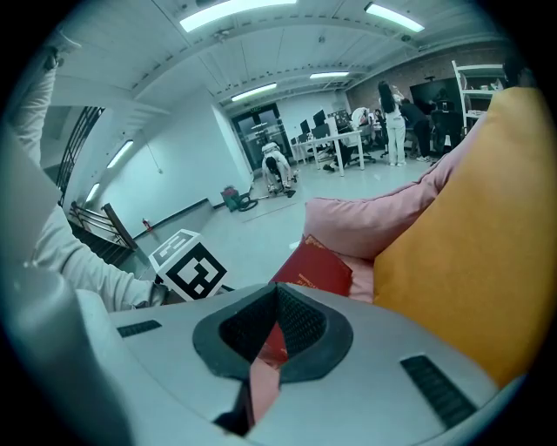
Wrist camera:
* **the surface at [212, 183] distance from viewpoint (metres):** 2.92
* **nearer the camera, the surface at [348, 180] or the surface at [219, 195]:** surface at [348, 180]
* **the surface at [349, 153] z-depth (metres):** 2.40
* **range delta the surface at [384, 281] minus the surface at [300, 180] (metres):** -2.55
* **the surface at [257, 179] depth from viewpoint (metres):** 4.27
